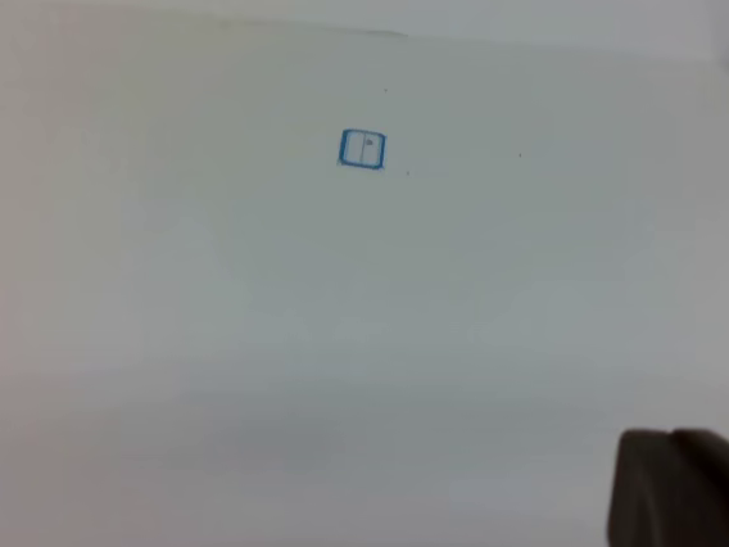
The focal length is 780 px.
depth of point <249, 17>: 22.3 inches
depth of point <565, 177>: 19.1 inches
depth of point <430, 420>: 12.7 inches
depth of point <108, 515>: 10.4 inches
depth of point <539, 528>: 11.6 inches
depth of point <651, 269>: 17.0 inches
